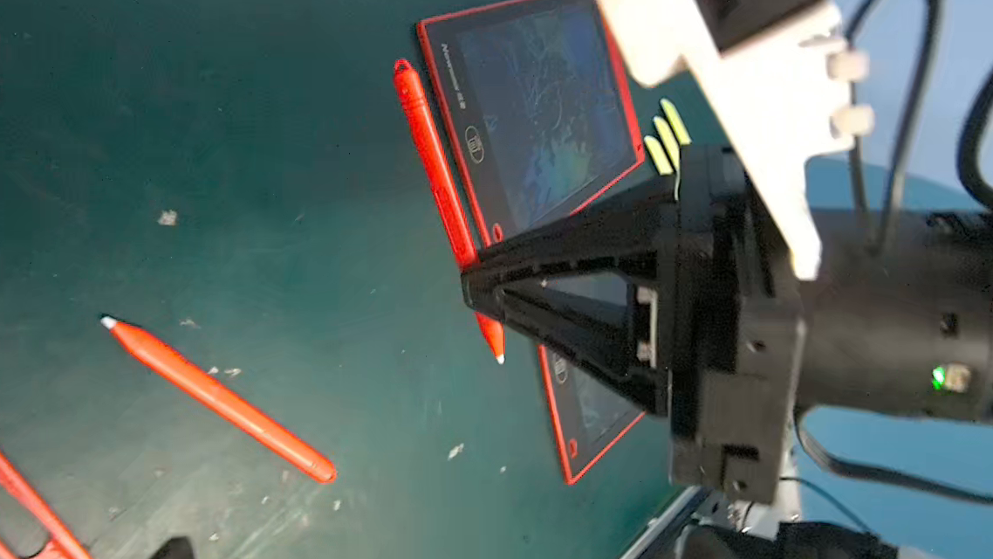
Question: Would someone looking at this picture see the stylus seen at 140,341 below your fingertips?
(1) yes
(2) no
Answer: (2)

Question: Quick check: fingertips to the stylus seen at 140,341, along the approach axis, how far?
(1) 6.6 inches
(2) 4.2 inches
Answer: (2)

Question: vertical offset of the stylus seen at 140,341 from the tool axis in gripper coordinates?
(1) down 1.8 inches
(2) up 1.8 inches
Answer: (1)

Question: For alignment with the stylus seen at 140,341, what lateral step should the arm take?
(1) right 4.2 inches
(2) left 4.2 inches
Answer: (2)

